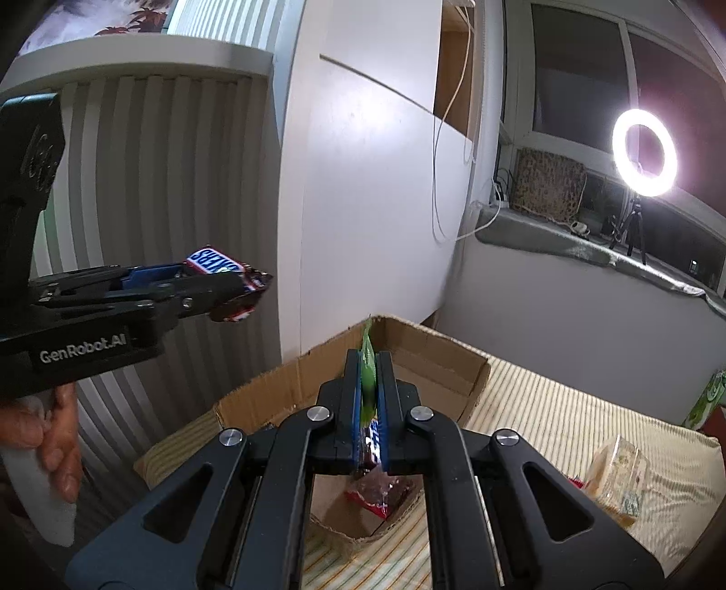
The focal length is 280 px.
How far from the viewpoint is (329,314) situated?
1.311 ft

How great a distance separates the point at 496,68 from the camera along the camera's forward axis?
0.668 metres

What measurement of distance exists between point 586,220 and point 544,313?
714 mm

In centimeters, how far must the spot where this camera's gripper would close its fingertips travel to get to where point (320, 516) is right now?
15.5

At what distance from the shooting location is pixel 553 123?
3.293ft

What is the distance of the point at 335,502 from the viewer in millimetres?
181

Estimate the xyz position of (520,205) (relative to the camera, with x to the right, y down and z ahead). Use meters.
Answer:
(0.772, -0.400, 1.179)

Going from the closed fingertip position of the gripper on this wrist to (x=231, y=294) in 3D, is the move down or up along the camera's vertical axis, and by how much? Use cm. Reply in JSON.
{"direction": "up", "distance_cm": 3.3}

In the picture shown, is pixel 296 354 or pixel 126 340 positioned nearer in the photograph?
pixel 126 340

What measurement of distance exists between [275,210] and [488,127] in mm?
803

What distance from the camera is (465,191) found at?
2.400 ft

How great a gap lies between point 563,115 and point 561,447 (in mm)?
1525

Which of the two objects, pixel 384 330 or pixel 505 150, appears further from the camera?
pixel 505 150

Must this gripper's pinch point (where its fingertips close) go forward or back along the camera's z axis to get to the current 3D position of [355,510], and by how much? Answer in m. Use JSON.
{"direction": "forward", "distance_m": 0.046}

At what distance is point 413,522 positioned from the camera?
169 mm

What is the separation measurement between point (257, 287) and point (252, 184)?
7.79 inches

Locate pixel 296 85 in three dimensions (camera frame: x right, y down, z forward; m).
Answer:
(-0.065, -0.195, 0.213)

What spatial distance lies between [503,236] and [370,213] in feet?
1.613

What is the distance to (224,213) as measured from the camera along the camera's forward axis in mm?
333

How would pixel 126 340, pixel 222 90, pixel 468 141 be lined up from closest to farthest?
pixel 126 340
pixel 222 90
pixel 468 141

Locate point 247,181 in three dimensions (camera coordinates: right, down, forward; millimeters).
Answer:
(-132, -121, 285)

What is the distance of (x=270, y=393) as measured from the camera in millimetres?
245

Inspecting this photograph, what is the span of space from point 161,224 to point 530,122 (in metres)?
1.574

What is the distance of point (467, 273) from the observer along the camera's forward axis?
80.5 centimetres

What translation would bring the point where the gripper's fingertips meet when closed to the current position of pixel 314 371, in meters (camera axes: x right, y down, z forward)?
(-0.054, 0.055, 0.164)

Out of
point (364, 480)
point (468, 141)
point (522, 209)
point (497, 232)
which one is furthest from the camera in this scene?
point (522, 209)
